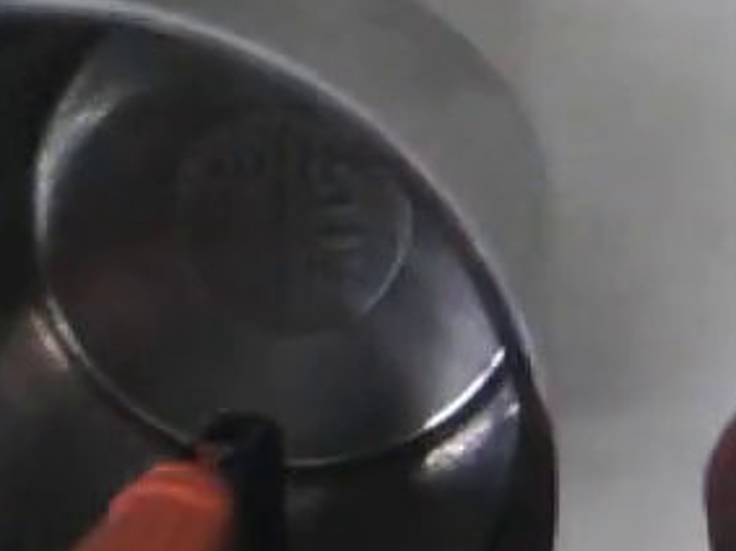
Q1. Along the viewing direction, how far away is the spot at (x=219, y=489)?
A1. About 10.0 cm.

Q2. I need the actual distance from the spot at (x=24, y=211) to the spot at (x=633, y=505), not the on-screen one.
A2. About 9.7 cm.

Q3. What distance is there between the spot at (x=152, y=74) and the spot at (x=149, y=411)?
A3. About 4.9 cm.

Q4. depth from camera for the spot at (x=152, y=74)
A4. About 18.1 cm.

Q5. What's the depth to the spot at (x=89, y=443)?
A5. About 18.8 cm.

